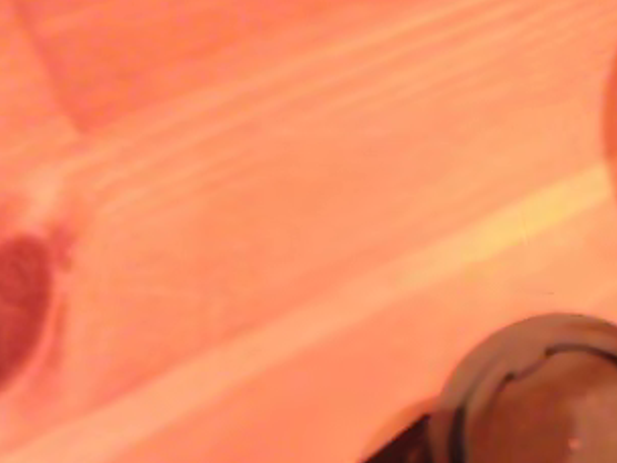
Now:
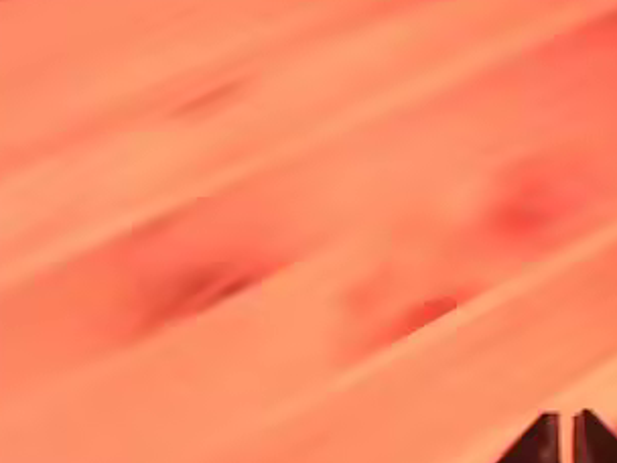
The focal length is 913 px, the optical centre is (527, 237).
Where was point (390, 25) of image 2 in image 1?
out of view
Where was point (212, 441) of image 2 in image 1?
out of view
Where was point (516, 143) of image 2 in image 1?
out of view
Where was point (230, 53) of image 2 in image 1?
out of view
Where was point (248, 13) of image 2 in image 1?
out of view
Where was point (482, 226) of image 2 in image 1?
out of view
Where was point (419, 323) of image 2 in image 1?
out of view
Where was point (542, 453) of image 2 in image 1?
on the gripper
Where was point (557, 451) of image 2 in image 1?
on the gripper
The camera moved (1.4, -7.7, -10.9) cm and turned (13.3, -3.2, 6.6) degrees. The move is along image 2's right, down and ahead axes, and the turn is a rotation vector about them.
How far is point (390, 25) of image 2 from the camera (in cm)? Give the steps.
Same point in image 1: out of view, so can't triangulate
Estimated depth: about 40.9 cm
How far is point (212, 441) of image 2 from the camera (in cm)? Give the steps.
Same point in image 1: out of view, so can't triangulate
Estimated depth: about 30.0 cm
